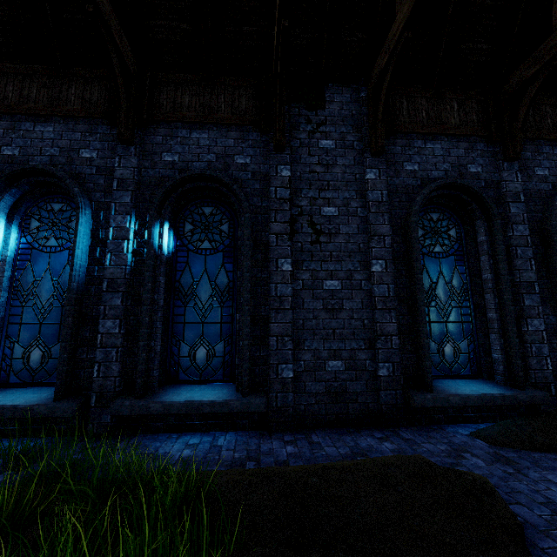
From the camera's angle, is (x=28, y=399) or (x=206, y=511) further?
(x=28, y=399)

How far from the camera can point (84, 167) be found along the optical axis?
5410 mm

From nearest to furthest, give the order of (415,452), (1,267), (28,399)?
1. (415,452)
2. (28,399)
3. (1,267)

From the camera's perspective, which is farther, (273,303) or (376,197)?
(376,197)

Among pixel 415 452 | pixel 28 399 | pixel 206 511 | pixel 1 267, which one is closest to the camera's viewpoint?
pixel 206 511

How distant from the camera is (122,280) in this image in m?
5.04

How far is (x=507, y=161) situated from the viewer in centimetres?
604

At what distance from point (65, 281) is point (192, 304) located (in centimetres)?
248

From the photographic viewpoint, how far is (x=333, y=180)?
5.75m

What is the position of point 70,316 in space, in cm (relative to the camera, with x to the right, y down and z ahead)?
(-351, 64, 471)

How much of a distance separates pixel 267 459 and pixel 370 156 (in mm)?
5807

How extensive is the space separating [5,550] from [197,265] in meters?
4.27

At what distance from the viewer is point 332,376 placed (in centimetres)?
509

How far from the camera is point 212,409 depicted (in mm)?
4492

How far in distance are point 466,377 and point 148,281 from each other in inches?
254

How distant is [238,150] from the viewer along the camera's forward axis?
571cm

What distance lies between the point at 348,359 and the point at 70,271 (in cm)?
514

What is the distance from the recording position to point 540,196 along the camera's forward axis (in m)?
6.05

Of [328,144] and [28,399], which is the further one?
[328,144]

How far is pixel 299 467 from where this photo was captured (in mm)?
3256

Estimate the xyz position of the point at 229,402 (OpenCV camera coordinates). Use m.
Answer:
(-0.80, 2.02, 4.53)

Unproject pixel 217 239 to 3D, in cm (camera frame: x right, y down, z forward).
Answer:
(-127, -80, 577)

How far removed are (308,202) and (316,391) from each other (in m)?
3.62
